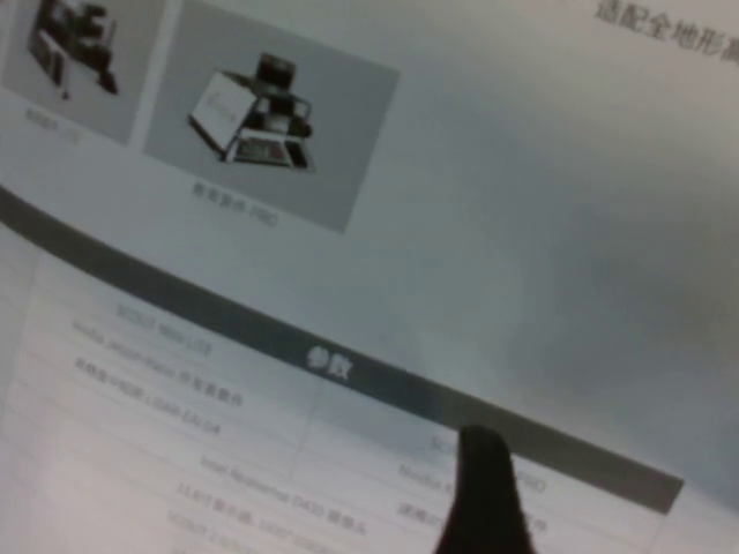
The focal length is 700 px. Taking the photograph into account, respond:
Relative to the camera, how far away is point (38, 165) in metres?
0.157

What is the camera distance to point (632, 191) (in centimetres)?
11.6

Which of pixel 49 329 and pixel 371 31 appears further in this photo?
pixel 49 329

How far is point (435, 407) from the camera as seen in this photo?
132mm

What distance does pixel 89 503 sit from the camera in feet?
0.531

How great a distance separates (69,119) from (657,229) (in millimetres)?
120

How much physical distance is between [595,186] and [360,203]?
0.136 feet

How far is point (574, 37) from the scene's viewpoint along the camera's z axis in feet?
0.379

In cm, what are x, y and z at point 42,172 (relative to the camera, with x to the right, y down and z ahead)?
(-7.2, -2.6, 15.6)

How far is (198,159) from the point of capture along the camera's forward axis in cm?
14.1

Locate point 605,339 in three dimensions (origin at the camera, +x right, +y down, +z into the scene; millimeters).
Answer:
(41, 8, 121)

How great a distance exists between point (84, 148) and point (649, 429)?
125mm

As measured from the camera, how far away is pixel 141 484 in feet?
0.510

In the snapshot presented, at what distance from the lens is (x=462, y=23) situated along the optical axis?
121 millimetres

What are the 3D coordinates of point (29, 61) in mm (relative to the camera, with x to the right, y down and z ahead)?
(-75, -51, 156)

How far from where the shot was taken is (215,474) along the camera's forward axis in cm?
14.9

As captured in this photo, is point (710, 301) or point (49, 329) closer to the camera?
point (710, 301)

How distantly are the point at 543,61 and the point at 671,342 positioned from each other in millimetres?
52

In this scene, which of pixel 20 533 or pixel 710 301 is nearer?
pixel 710 301

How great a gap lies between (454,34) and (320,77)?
2.6cm

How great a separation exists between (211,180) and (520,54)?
0.208ft
